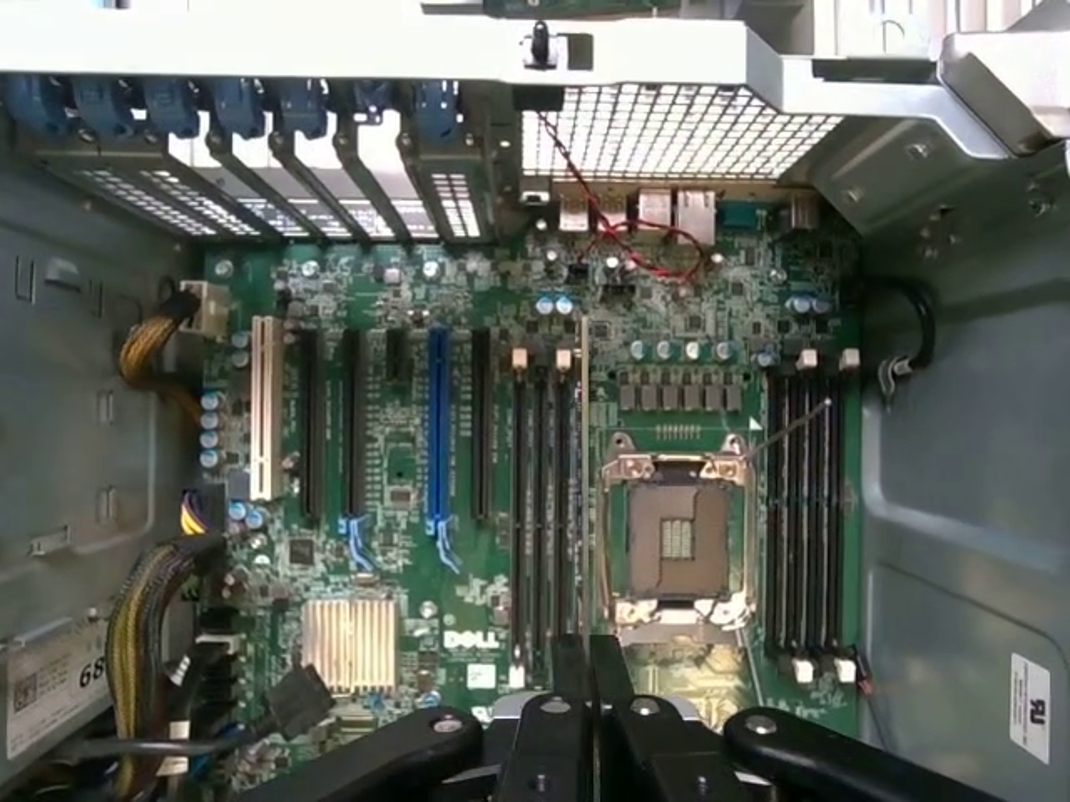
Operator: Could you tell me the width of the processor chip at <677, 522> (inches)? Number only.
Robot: 2
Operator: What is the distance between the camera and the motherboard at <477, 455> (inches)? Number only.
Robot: 12
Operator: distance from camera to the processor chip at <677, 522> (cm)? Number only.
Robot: 32
